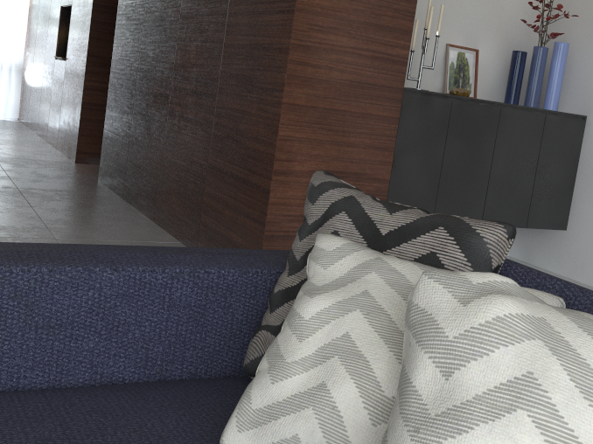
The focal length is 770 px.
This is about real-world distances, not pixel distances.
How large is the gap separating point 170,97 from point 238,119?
97 cm

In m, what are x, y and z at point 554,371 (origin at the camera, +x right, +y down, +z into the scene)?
(0.28, 0.16, 0.86)

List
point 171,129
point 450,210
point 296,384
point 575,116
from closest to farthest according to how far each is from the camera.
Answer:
point 296,384
point 450,210
point 575,116
point 171,129

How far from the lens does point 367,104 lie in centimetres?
314

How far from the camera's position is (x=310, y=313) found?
1.15m

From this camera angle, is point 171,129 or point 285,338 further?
point 171,129

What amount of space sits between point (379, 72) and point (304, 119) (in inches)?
15.2

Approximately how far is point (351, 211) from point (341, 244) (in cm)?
14

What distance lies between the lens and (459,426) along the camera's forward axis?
847mm

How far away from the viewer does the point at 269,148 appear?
10.0 feet

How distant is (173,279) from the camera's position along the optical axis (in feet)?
4.52

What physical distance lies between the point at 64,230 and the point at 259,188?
48.3 inches

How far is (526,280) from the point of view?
1.25m

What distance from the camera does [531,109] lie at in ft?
11.9

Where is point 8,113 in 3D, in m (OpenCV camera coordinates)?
(-3.41, -1.29, 9.17)

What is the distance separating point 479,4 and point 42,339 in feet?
10.3

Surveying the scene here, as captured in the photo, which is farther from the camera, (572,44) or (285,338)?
(572,44)

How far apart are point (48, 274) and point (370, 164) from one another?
2.09 m

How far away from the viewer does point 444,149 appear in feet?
11.2

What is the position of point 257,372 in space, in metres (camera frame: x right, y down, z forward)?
(-0.06, 0.22, 1.15)

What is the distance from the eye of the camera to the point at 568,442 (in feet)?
2.68

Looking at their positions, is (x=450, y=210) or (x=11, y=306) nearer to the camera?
(x=11, y=306)

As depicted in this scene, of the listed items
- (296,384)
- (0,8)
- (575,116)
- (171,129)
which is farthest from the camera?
(0,8)
